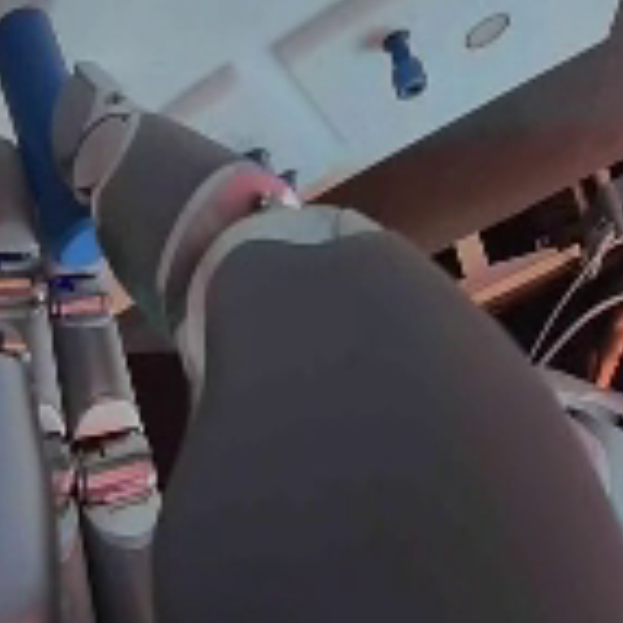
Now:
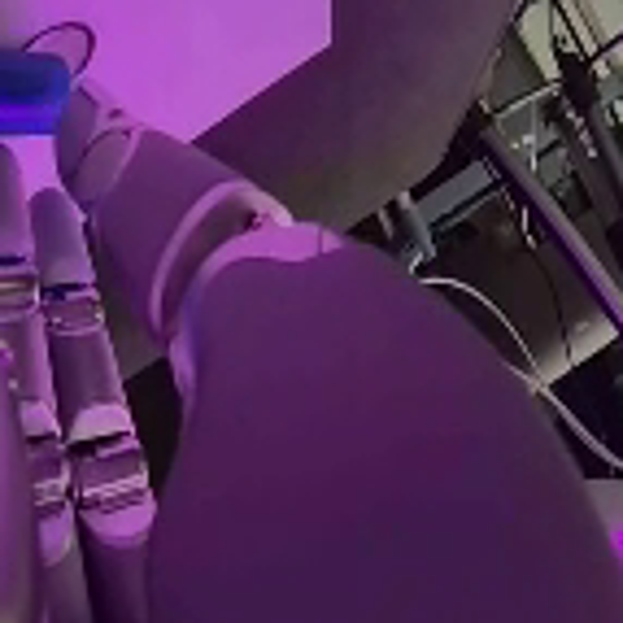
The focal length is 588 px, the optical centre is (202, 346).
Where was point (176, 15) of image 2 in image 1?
[538, 17]
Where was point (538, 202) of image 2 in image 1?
out of view
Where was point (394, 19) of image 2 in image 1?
out of view
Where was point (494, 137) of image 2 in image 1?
out of view
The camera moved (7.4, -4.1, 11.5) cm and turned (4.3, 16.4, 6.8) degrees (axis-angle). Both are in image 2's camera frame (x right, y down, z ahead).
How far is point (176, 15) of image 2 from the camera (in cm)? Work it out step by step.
In image 1: (538, 17)
Lens distortion: too large to triangulate
Depth by eye: about 15.1 cm
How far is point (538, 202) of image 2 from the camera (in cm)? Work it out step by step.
In image 1: out of view, so can't triangulate
Depth by eye: about 53.2 cm
